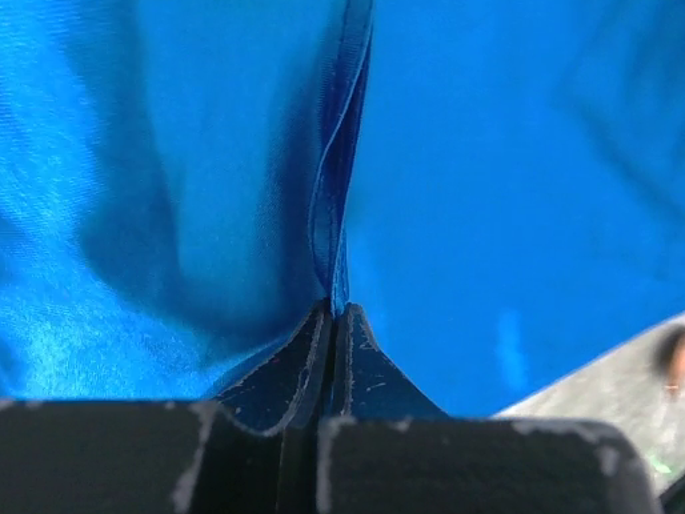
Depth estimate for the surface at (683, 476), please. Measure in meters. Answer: Maybe 0.401 m.
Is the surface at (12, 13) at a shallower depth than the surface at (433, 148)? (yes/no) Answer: yes
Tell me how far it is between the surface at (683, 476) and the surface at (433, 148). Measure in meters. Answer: Estimated: 0.383 m.
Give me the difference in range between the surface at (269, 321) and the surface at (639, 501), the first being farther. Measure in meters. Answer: Approximately 0.149 m.
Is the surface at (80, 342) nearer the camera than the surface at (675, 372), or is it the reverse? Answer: The surface at (80, 342), I think.
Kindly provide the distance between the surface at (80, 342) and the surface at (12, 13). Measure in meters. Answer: They're about 0.089 m apart.
